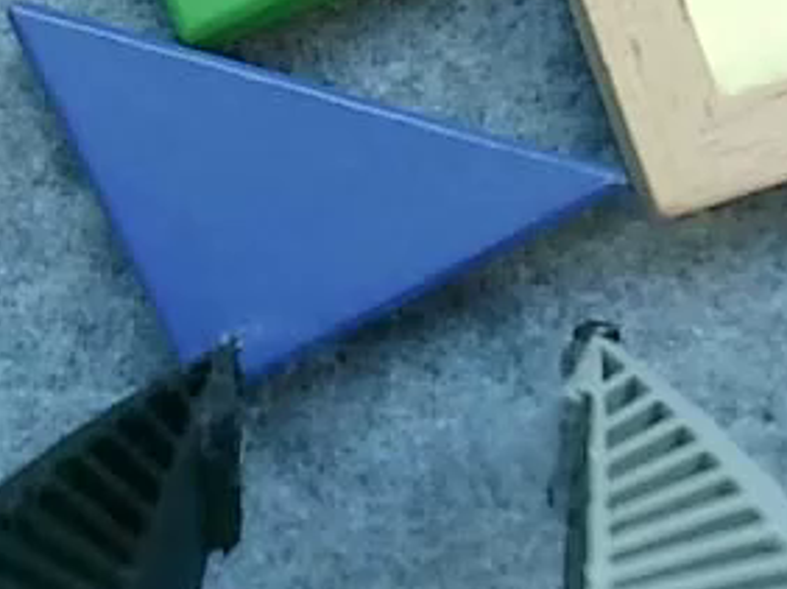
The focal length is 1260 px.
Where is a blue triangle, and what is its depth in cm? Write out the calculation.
Position in the image: (280, 210)
Endpoints: (241, 363), (320, 89)
Span in the image = √((320 − 241)² + (363 − 89)²) = 285 px
Physical span ≈ 2.8 cm
Distance = focal length × physical span / span in the image = 1260 × 2.8 / 285 = 12.4 cm
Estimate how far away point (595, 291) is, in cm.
12.9
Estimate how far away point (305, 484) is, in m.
0.131
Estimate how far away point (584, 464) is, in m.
0.104
